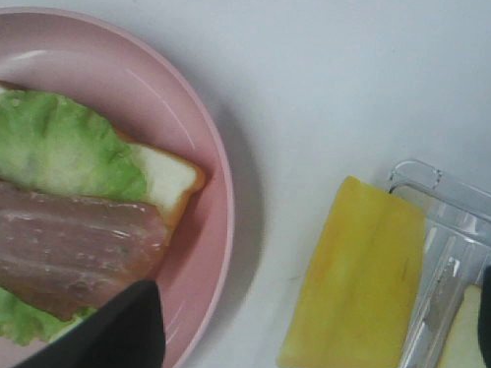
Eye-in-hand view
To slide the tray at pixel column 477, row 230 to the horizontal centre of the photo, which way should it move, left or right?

left

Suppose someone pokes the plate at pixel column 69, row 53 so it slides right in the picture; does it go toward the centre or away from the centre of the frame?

toward the centre

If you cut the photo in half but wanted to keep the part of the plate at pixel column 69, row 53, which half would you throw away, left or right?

right

